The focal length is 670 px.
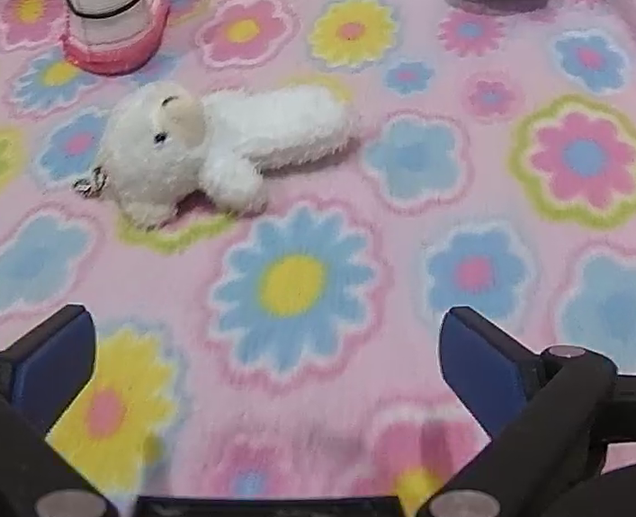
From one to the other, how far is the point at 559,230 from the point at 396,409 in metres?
0.096

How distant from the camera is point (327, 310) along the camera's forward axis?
0.810 feet

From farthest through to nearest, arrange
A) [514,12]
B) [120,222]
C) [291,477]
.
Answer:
[514,12] > [120,222] > [291,477]

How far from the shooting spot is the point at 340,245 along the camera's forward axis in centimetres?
26.7

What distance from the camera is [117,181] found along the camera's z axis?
0.279m

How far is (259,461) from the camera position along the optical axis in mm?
215

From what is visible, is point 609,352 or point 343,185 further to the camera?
point 343,185

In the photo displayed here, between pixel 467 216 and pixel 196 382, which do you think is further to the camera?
pixel 467 216

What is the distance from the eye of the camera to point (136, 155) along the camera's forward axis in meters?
0.269

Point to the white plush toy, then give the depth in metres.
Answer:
(219, 140), 0.278 metres

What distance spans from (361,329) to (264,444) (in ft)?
0.178

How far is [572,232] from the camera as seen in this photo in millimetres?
250

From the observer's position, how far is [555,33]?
336 millimetres

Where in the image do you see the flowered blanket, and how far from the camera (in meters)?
[570, 136], 0.285 meters

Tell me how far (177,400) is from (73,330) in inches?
4.44

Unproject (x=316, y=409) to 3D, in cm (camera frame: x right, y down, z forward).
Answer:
(0.0, 5.1, 22.3)

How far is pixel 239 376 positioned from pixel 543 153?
6.30 inches

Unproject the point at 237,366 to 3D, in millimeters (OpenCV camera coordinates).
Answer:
(-28, 38, 233)

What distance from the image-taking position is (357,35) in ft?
1.202
